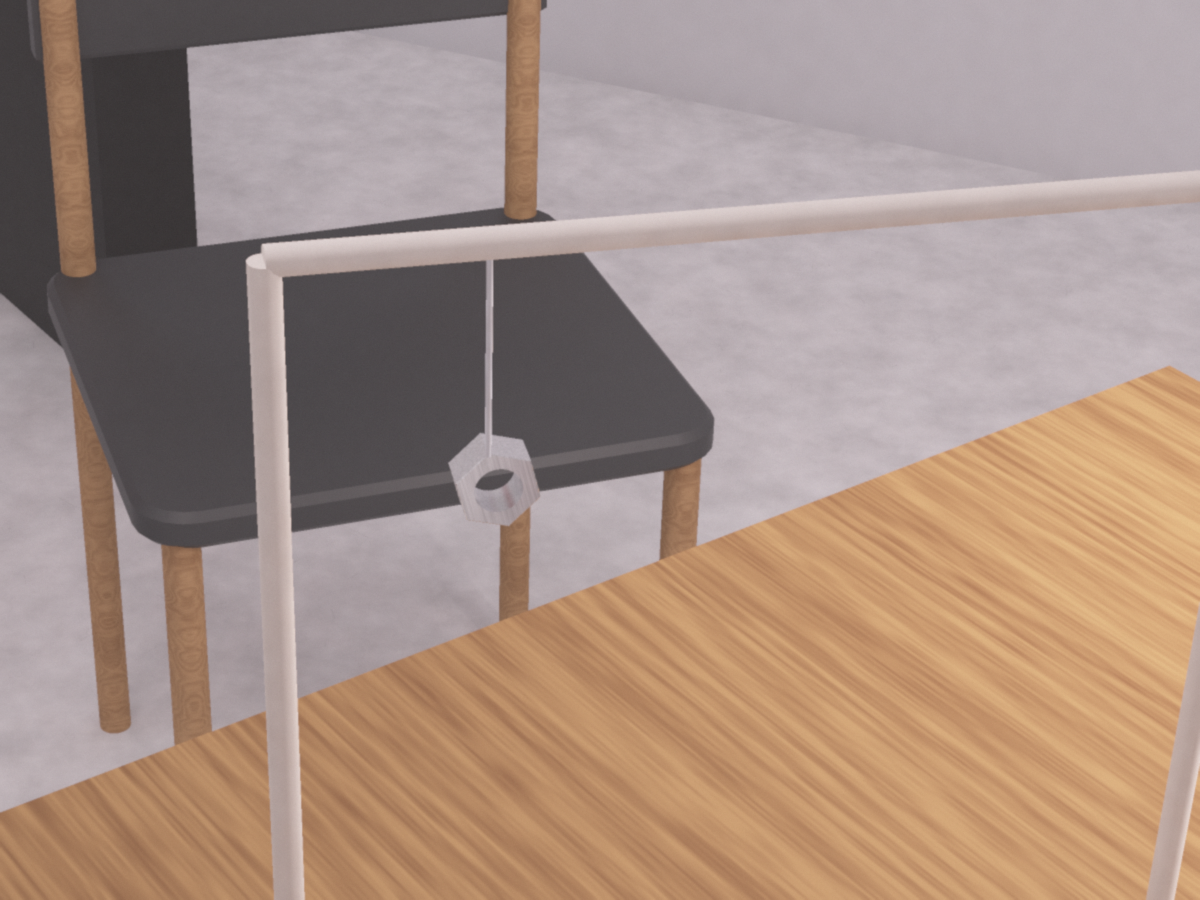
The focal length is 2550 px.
Prompt: open gripper how much for the nut? Answer in millimeters. A rough figure will do. Write numbers in words.
Response: twenty-five millimetres

Prompt: please estimate depth for the nut
Answer in millimeters. A rough figure will do. Write numbers in words.
Response: eight hundred forty-six millimetres

